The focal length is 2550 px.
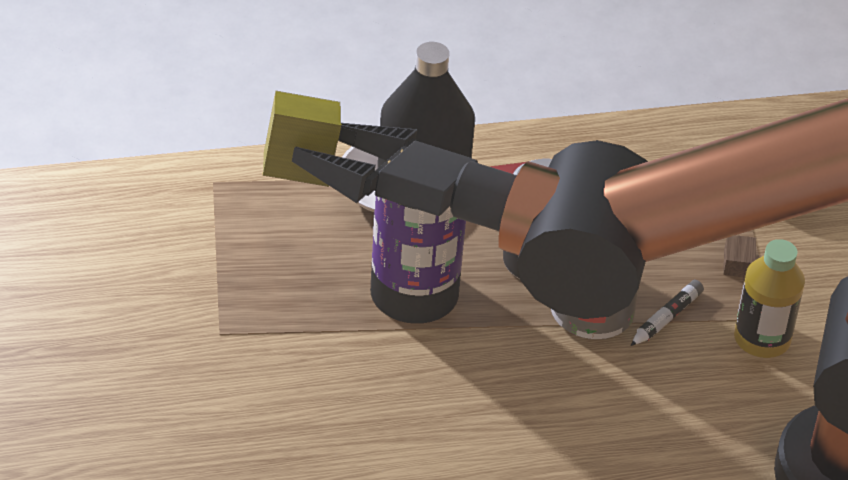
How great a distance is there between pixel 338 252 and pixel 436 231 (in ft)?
0.59

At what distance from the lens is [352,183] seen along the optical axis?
7.136 ft

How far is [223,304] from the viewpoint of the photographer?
8.173ft

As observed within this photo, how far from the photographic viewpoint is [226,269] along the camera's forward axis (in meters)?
2.52

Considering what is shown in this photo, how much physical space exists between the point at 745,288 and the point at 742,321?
3.9cm

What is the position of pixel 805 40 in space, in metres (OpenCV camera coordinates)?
(0.591, -0.309, 3.948)

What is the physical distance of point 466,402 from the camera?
2421 mm

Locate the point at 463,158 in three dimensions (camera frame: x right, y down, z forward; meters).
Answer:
(0.035, -0.072, 2.256)

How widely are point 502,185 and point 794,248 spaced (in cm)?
36.8

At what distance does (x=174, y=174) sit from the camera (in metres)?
2.62

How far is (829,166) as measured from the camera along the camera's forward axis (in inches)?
81.11

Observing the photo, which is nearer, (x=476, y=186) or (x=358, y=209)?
(x=476, y=186)

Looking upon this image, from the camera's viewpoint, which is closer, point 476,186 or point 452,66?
point 476,186

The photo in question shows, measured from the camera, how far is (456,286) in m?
2.49

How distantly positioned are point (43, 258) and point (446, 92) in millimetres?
474

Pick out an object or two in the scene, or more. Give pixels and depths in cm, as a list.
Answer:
- bottle (411, 236): 240.4 cm
- block (738, 255): 254.8 cm

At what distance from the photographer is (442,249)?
2422 millimetres

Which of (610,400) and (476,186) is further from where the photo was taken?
(610,400)
